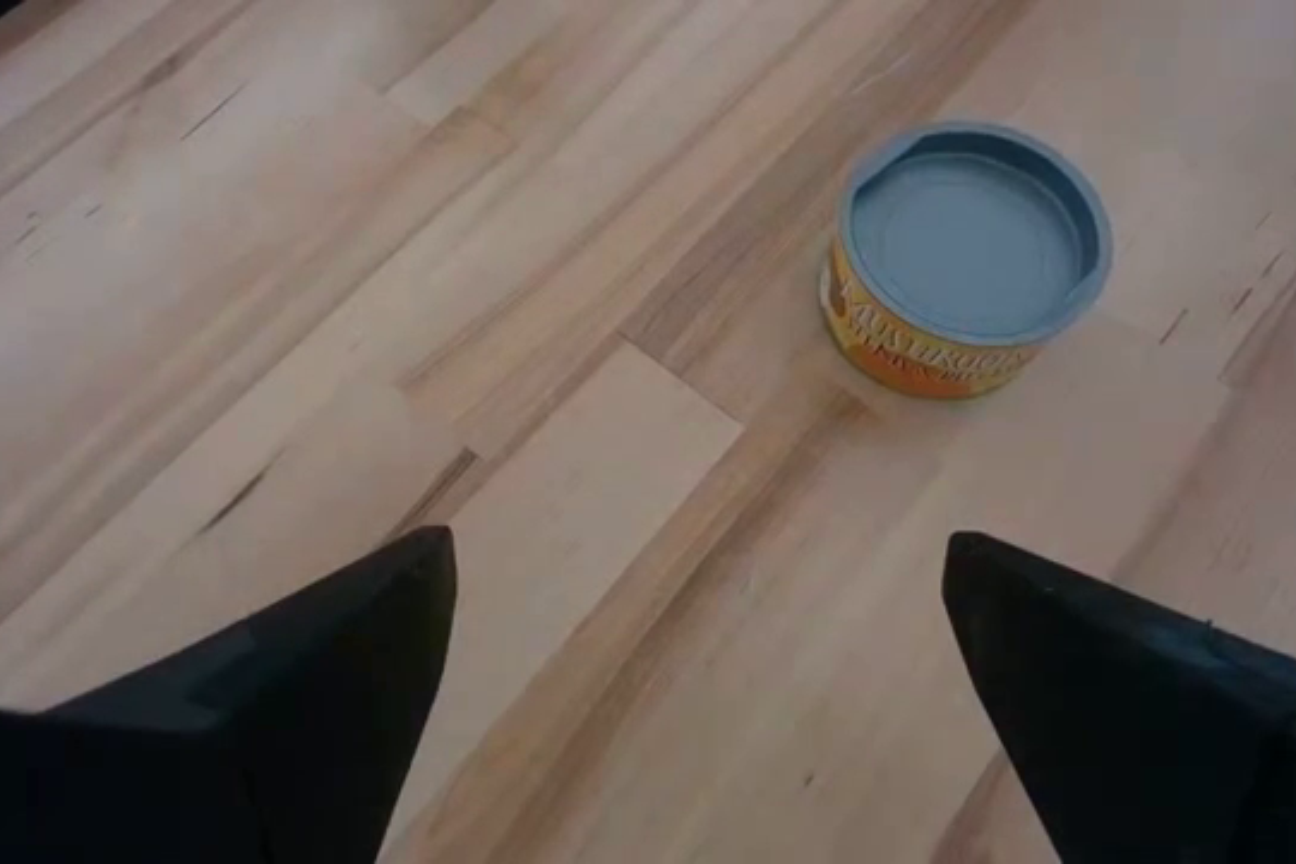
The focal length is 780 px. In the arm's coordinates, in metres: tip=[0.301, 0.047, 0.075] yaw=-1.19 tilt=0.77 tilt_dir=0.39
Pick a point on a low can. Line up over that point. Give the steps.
Low can: pixel (966, 260)
Where the gripper would land: (693, 663)
Offset right in the image: about 0.068 m
Offset up in the image: about 0.091 m
Image right, in the arm's axes = (cos(yaw), sin(yaw)) = (cos(-1.19), sin(-1.19)) = (0.372, -0.928)
Image up, in the arm's axes = (-sin(yaw), cos(yaw)) = (0.928, 0.372)
Move = offset right * image right + offset up * image up = 0.068 * (0.372, -0.928) + 0.091 * (0.928, 0.372) = (0.110, -0.029) m
New position = tip + move = (0.301, 0.047) + (0.110, -0.029) = (0.411, 0.018) m
Distance to move = sqrt(0.110^2 + (-0.029)^2) = 0.114 m
Lined up before the move (within 0.02 m)? 0.114 >= 0.02, so no
